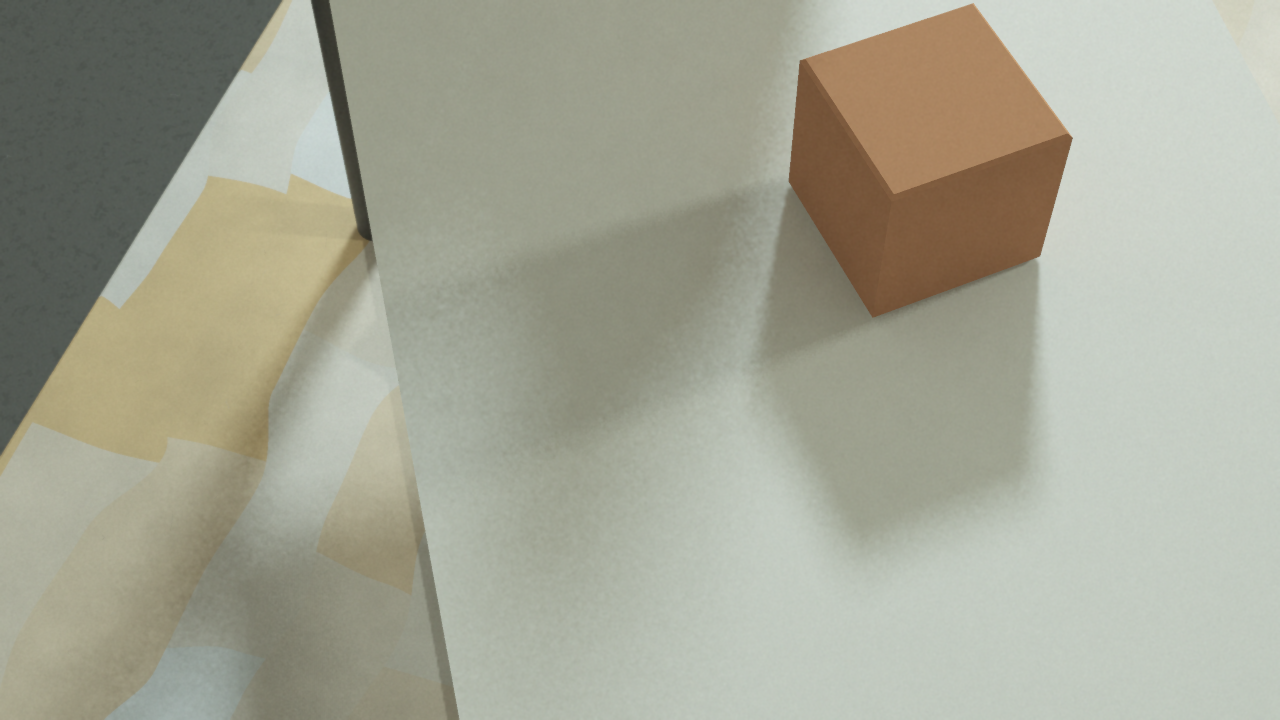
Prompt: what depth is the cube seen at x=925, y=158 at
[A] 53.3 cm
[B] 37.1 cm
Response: [B]

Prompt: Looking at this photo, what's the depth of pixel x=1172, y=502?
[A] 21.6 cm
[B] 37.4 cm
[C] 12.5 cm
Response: [B]

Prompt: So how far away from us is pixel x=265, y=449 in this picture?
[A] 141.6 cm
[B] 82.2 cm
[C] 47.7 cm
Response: [B]

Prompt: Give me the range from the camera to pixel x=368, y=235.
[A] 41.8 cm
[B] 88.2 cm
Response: [B]

